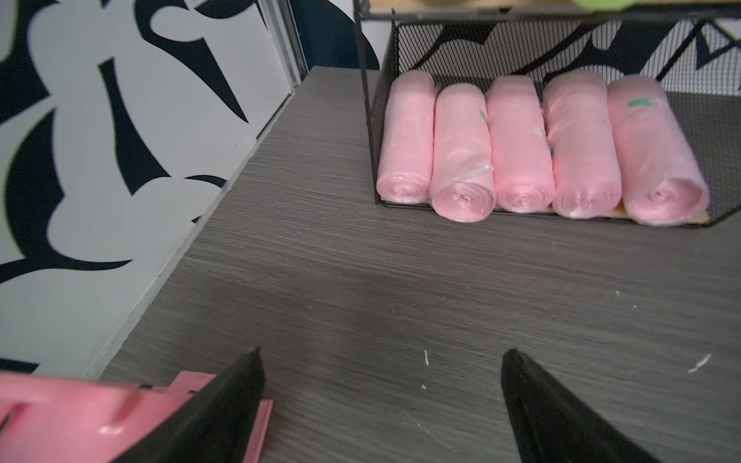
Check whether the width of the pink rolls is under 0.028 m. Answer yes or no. no
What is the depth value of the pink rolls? about 0.224 m
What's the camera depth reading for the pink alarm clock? about 0.083 m
